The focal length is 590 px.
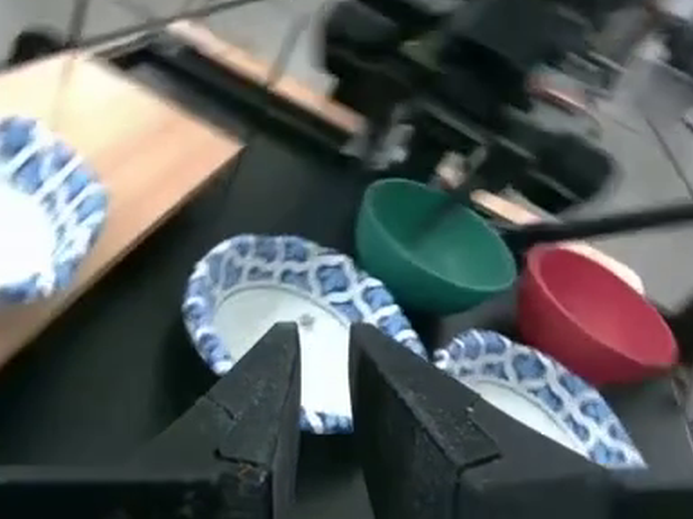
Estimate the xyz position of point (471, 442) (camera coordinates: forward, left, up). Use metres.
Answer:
(0.065, -0.013, -0.020)

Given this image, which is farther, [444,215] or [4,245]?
[444,215]

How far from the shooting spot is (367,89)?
0.343m

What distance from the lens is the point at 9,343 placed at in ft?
0.941

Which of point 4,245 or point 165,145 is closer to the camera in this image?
point 4,245

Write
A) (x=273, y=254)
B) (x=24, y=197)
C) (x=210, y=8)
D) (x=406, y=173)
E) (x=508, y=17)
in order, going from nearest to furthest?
(x=508, y=17) < (x=24, y=197) < (x=273, y=254) < (x=406, y=173) < (x=210, y=8)

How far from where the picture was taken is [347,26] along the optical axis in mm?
332

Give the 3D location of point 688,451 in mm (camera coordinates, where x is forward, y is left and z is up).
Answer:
(591, -317, -179)

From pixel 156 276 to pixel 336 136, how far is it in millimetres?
377

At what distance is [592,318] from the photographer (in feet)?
2.093

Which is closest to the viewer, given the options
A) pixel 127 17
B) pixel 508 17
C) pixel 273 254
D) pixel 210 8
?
pixel 508 17

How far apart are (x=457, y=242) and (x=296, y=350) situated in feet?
1.702

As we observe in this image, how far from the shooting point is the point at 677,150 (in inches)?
180.54

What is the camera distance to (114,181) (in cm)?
42.1

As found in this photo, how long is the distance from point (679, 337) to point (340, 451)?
20.27 inches

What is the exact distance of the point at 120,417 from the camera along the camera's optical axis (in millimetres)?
337

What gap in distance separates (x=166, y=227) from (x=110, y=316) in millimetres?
114

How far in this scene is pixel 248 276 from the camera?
1.498 ft

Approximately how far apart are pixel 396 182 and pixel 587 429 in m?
0.266

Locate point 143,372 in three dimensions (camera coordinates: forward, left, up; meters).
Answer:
(0.366, 0.131, -0.073)

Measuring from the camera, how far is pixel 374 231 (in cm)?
50.0

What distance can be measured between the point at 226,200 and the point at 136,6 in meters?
3.024

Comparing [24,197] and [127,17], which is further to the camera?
[127,17]
